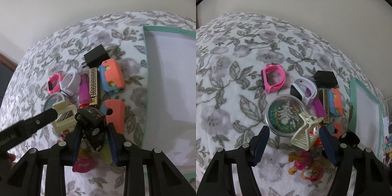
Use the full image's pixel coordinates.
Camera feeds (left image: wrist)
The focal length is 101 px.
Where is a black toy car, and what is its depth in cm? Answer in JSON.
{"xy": [92, 126], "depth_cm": 10.2}
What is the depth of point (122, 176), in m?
0.122
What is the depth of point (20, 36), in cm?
55.3
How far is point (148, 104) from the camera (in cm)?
14.6
